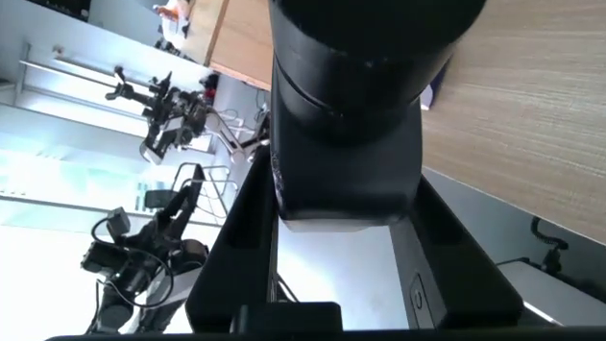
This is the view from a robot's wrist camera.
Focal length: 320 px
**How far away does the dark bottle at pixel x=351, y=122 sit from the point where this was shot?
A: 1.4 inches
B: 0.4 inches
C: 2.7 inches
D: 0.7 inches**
C

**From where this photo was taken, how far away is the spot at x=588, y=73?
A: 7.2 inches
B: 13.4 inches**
B

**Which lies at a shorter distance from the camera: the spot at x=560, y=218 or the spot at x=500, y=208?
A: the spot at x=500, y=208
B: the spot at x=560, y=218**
B

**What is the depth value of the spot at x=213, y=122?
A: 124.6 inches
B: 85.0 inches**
B

